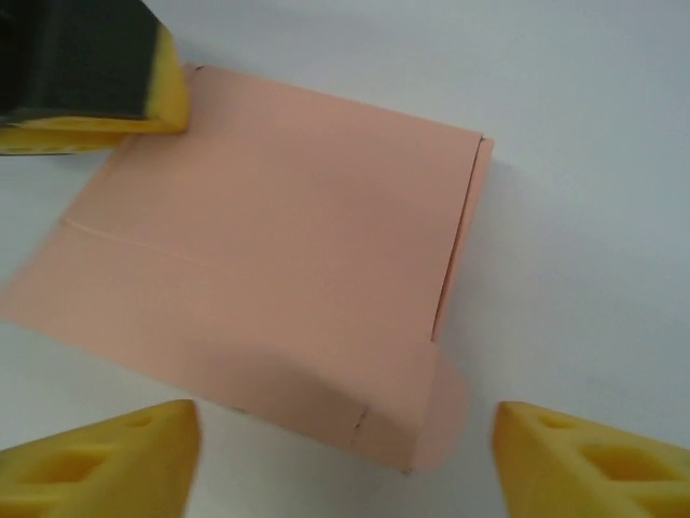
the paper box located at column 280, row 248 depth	5.9 in
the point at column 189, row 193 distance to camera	6.4 in
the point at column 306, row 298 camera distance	5.6 in
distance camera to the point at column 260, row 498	5.9 in
